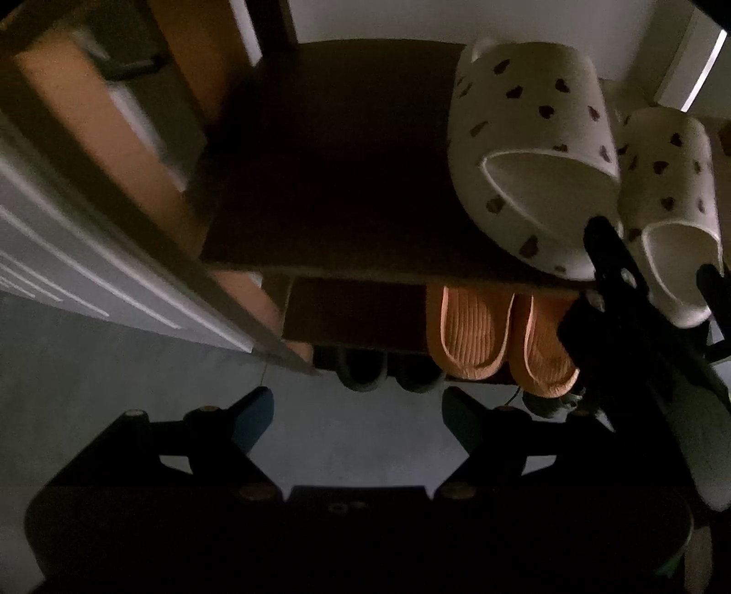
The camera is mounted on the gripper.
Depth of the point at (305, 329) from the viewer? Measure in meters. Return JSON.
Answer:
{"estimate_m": 0.357}
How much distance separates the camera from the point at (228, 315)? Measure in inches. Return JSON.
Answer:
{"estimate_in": 11.9}
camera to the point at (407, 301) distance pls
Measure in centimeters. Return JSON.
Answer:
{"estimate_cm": 35.7}
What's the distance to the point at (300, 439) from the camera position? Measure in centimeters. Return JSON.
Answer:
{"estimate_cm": 56.8}
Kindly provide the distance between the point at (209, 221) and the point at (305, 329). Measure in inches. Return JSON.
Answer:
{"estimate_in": 7.0}
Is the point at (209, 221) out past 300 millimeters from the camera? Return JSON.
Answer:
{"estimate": false}
